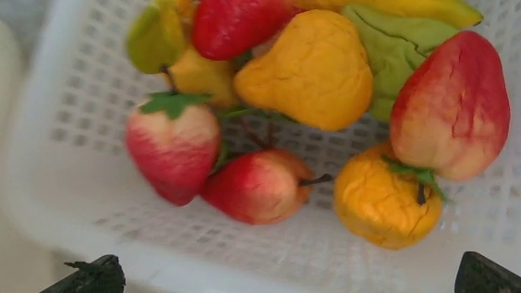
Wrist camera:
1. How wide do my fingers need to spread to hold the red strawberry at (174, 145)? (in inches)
It measures about 2.0 inches.
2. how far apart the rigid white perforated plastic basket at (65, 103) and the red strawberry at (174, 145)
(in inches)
Just about 2.7 inches.
